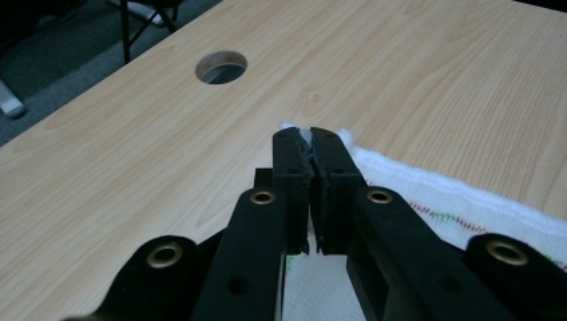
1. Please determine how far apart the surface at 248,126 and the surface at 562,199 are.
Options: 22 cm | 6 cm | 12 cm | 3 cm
22 cm
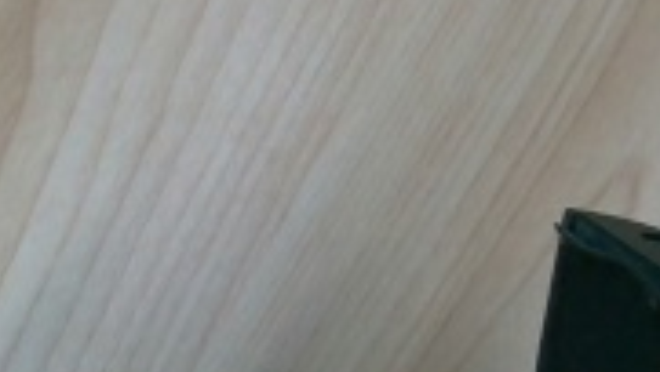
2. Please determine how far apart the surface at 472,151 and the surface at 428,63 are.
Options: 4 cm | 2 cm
2 cm
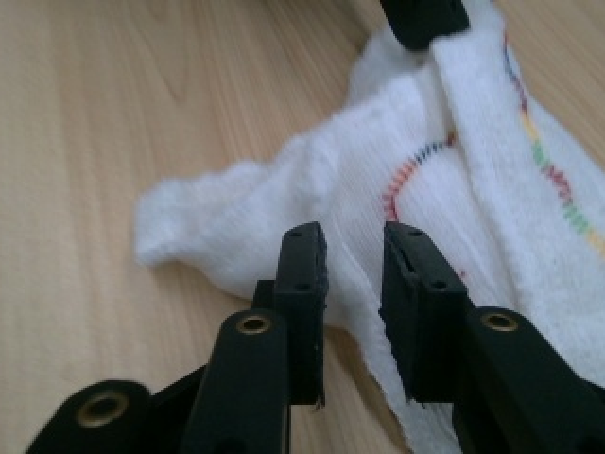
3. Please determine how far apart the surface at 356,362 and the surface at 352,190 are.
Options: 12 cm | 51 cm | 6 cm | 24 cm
6 cm
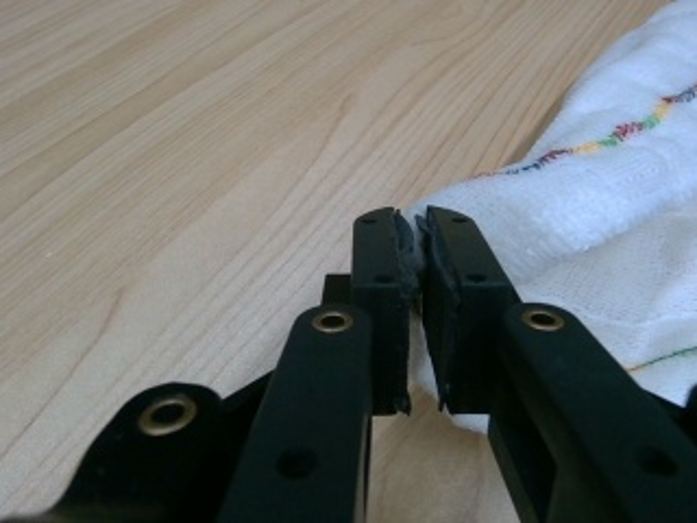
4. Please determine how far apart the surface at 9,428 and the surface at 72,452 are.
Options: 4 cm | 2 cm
2 cm
